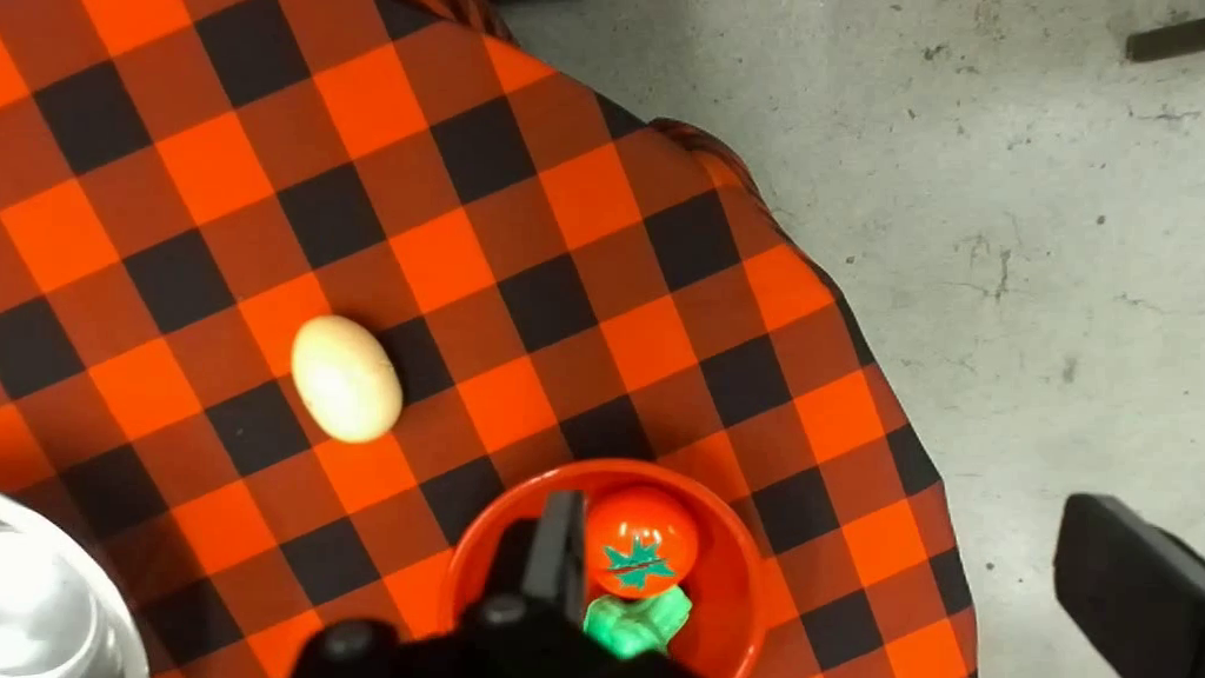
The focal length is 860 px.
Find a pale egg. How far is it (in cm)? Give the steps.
Position in the image: (346, 378)
Edges: (315, 318), (375, 439)
Span in the image = sqrt((375 - 315)^2 + (439 - 318)^2) = 135 px
Actual span ≈ 6.3 cm
Distance from the camera = focal length * actual span / span in the image = 860 * 6.3 / 135 = 40.1 cm
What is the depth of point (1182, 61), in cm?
116.1
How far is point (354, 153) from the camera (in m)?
0.42
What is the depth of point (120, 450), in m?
0.44
